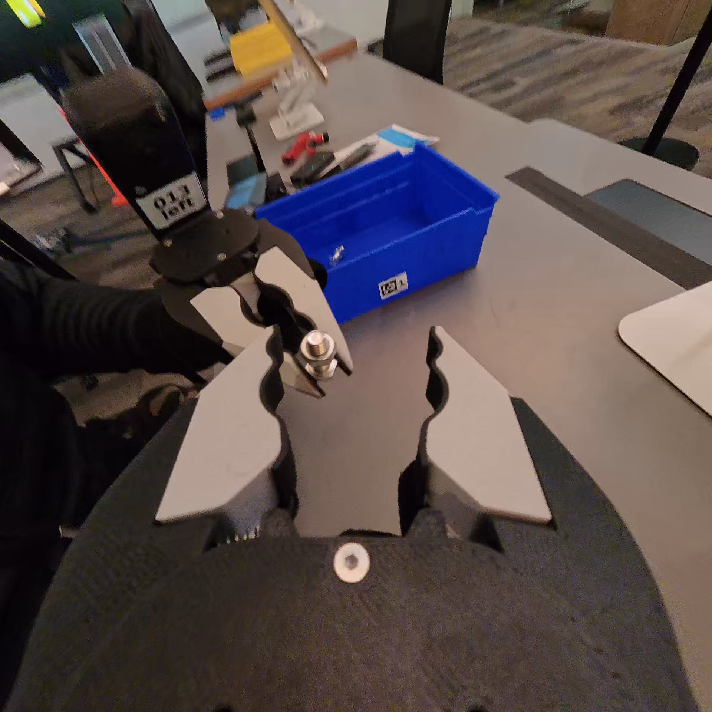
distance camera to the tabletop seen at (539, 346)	34.2 cm
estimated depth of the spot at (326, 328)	17.6 cm
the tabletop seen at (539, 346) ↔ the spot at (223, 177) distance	98.2 cm
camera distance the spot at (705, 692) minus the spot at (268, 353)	7.2 cm
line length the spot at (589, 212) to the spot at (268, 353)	54.5 cm
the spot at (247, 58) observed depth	143.3 cm
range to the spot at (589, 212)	44.3 cm
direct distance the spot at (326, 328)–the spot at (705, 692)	32.4 cm
